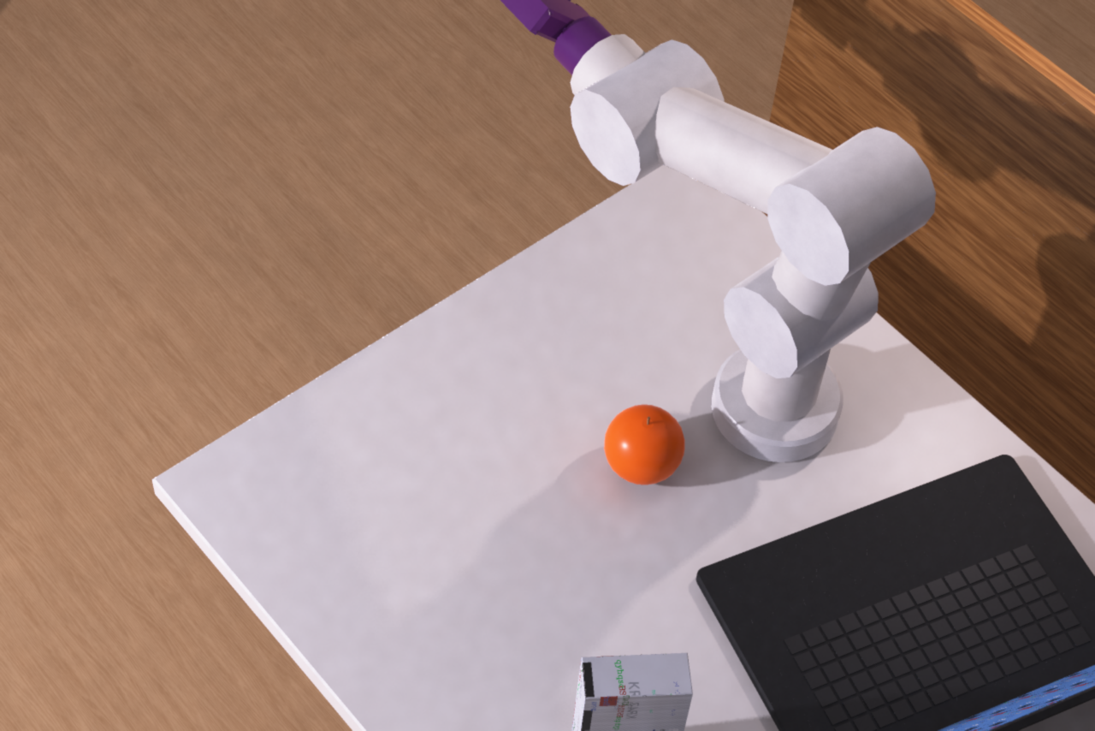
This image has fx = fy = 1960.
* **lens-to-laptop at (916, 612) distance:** 1.8 meters
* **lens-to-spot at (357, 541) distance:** 1.8 meters
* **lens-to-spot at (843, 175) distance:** 1.6 meters
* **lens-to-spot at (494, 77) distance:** 3.4 meters
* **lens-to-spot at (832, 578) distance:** 1.8 meters
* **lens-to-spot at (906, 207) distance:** 1.6 meters
